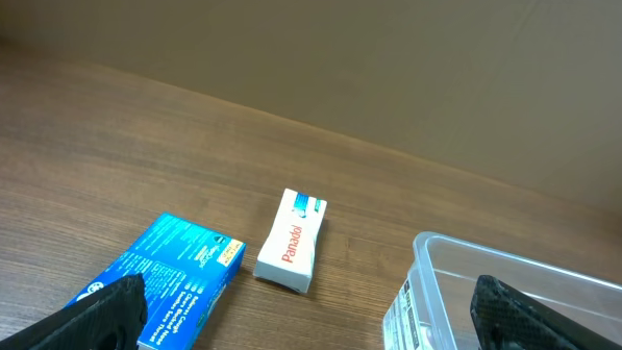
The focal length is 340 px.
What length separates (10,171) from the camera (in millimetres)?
331

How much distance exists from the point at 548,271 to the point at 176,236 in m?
0.301

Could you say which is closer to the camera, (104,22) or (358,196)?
(358,196)

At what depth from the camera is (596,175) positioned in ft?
2.102

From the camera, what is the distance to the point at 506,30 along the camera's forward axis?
51.8cm

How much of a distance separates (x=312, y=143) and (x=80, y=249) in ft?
1.195

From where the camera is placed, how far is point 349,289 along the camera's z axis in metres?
0.327

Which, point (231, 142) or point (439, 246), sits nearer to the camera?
point (439, 246)

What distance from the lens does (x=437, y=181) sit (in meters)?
0.579

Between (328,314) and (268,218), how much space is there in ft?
0.422

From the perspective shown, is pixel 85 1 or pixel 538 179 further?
pixel 538 179

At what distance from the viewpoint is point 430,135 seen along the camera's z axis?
0.622m

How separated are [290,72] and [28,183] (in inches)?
15.54

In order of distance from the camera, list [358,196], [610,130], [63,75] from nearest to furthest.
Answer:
[358,196] < [63,75] < [610,130]

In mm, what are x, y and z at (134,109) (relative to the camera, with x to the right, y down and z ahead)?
(-261, -96, 498)

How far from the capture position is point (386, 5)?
51.3 centimetres

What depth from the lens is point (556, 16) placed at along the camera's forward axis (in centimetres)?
50.2

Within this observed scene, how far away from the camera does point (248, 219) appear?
0.370 metres

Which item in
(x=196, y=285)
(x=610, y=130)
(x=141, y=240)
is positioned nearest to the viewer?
(x=196, y=285)

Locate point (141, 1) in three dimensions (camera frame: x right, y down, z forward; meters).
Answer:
(-0.272, -0.278, 0.536)

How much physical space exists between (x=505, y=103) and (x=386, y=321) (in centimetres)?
46.8

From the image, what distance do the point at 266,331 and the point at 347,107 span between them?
1.414 feet

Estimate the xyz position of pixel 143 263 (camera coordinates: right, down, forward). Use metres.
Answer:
(-0.123, 0.065, 0.247)
